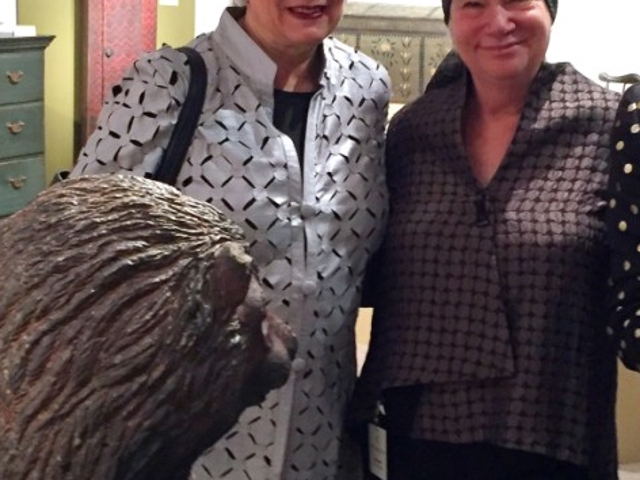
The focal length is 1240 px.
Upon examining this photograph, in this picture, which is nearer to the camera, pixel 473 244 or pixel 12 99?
pixel 473 244

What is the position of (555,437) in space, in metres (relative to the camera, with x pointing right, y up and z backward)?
(0.32, -0.27, -1.69)

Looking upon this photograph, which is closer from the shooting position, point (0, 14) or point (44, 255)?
point (44, 255)

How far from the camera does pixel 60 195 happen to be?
1230 mm

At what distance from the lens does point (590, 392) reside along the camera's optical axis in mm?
1717

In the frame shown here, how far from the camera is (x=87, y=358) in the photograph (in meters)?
1.16

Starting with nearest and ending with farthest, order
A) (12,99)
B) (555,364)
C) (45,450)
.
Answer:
(45,450) < (555,364) < (12,99)

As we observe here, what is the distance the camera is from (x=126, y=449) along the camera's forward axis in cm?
117

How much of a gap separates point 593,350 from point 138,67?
754mm

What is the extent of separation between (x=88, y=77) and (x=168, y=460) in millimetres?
4782

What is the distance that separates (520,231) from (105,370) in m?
0.72

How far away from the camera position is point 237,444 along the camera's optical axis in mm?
1763

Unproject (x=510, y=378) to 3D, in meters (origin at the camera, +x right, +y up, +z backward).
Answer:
(0.26, -0.19, -1.69)

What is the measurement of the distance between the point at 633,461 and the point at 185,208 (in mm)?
2901

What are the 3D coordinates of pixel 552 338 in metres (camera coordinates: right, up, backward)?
(0.31, -0.13, -1.68)

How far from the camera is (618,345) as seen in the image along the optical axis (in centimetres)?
162

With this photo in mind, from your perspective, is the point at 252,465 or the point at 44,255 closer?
the point at 44,255

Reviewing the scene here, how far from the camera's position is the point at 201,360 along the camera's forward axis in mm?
1178

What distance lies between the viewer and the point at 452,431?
1716mm

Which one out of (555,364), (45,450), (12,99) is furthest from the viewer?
(12,99)

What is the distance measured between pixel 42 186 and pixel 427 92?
11.9 feet

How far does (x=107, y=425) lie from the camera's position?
1.16 meters

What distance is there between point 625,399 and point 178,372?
276cm
